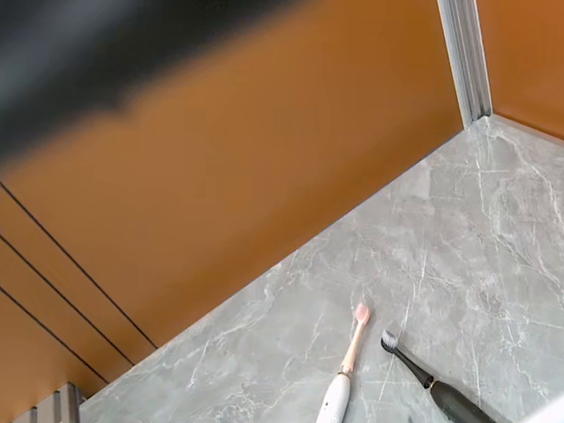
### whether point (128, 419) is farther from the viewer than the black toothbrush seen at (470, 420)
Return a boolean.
True

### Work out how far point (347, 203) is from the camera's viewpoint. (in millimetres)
756 millimetres.

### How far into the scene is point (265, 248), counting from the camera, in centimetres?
73.4 centimetres.

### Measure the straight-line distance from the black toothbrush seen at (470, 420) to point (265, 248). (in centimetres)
41.1 centimetres.

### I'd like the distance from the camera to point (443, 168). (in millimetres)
684 millimetres.

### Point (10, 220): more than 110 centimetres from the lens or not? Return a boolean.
False

